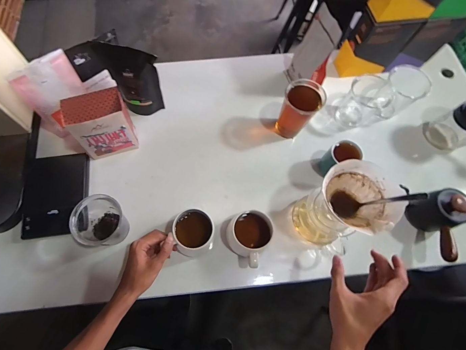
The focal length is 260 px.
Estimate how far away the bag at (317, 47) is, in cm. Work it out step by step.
Edges: (329, 10), (288, 81)
Actual span ~ 19.8 cm
Apparent span = sqrt((329 - 288)**2 + (81 - 10)**2) = 82 px
Distance = focal length * actual span / apparent span = 260 * 19.8 / 82 = 62.8 cm
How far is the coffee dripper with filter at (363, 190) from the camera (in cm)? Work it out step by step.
Edges: (330, 168), (394, 225)
Actual span ~ 14.6 cm
Apparent span = sqrt((394 - 330)**2 + (225 - 168)**2) = 86 px
Distance = focal length * actual span / apparent span = 260 * 14.6 / 86 = 44.1 cm
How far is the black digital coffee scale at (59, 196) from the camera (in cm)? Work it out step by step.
Edges: (55, 156), (55, 235)
Actual span ~ 17.7 cm
Apparent span = 235 - 156 = 79 px
Distance = focal length * actual span / apparent span = 260 * 17.7 / 79 = 58.3 cm
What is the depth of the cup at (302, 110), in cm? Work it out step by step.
Edges: (320, 84), (276, 132)
Actual span ~ 14.8 cm
Apparent span = sqrt((320 - 276)**2 + (132 - 84)**2) = 65 px
Distance = focal length * actual span / apparent span = 260 * 14.8 / 65 = 59.2 cm
